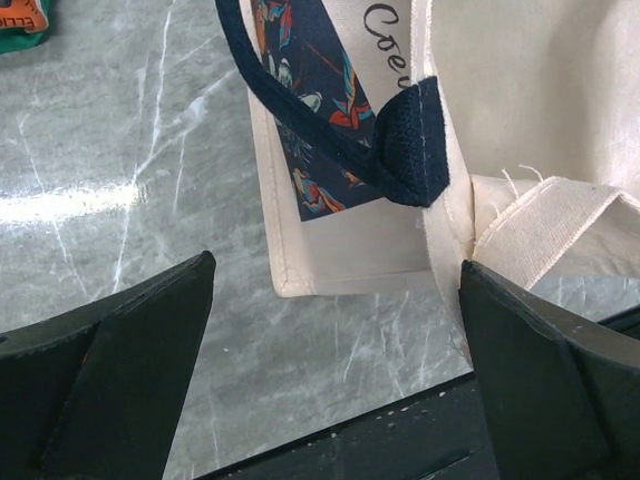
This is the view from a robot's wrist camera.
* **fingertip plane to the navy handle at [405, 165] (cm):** 1.1
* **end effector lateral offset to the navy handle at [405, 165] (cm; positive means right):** +2.1
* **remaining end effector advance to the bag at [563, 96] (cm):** 12.5
